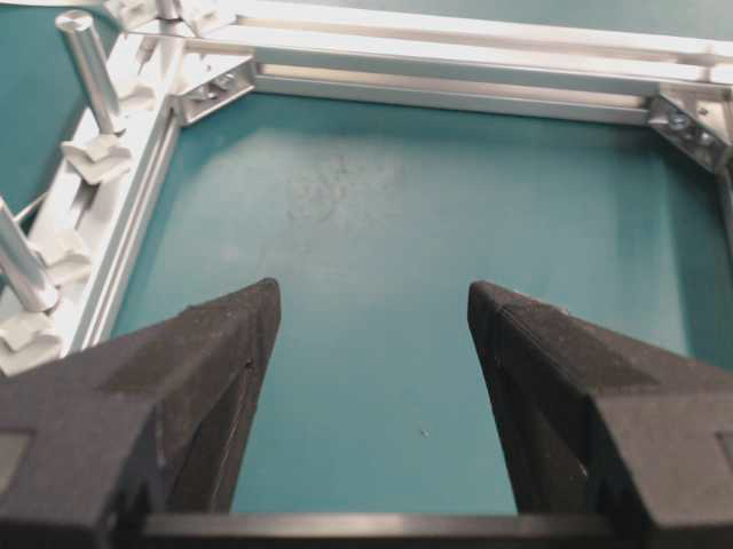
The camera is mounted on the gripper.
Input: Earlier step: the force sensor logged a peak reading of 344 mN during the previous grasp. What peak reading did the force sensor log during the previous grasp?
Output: The force sensor logged a peak reading of 344 mN.
Input: What's the spatial distance between the bare teal table at <378, 219> and the spot at <119, 204>, in inches? A rough figure will do. Spell it out.
Output: four inches
Input: I want to know how far the spot at <100, 280> is from the camera. In inches, please. A rough figure will do. Spell it out.
Output: ten inches
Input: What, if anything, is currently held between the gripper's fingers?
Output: Nothing; the gripper is empty
Input: From the camera's point of view, is the spot at <119, 204> or the spot at <245, 117> farther away?
Output: the spot at <245, 117>
Input: Compare the spot at <315, 399> with the spot at <565, 388>: which one is closer to the camera?
Output: the spot at <565, 388>
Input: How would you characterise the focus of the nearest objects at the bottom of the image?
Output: Slightly soft or blurred
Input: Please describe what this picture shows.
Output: Two dark gripper fingers are open above a teal surface bordered by a silver metal frame, with upright metal rods and white fittings on the left.
